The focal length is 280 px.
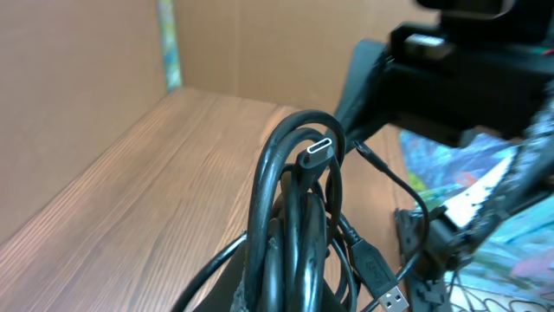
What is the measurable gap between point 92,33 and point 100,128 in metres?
0.22

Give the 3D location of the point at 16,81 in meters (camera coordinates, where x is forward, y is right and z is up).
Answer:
(0.478, -0.449, 0.128)

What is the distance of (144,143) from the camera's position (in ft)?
2.52

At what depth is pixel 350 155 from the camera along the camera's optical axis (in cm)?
82.6

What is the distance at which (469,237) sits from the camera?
11.3cm

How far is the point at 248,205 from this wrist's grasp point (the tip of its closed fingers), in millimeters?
556

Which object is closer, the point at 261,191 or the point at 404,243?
the point at 261,191

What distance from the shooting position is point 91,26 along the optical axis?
1.990ft

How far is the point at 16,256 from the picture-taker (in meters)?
0.50

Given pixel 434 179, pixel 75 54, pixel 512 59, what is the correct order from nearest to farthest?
pixel 512 59 → pixel 75 54 → pixel 434 179

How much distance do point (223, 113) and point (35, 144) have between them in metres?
0.50

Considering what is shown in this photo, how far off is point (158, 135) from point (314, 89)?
51.4cm

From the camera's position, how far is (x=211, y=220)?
1.972 ft

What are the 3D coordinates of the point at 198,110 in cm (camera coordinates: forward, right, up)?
(92.6, -26.1, 15.1)

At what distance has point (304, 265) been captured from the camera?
0.236 ft

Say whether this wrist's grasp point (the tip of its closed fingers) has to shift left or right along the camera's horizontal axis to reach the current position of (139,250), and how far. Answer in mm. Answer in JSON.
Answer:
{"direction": "left", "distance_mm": 261}

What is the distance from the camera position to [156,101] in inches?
36.76

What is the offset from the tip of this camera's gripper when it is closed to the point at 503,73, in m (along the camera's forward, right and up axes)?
(0.040, 0.111, 0.074)

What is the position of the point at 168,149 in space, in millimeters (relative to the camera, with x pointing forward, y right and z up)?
(761, -296, 19)

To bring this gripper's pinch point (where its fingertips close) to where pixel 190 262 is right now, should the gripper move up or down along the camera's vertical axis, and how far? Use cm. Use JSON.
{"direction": "down", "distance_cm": 16.4}

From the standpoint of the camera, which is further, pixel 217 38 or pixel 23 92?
pixel 217 38

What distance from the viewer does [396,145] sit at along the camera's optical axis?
0.90m

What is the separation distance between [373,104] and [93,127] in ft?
2.32

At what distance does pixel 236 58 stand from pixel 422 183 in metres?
0.85

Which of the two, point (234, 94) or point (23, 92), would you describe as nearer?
point (23, 92)

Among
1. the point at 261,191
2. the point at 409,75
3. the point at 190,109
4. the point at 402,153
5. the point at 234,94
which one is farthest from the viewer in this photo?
the point at 234,94

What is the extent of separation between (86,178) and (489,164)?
126.3 centimetres
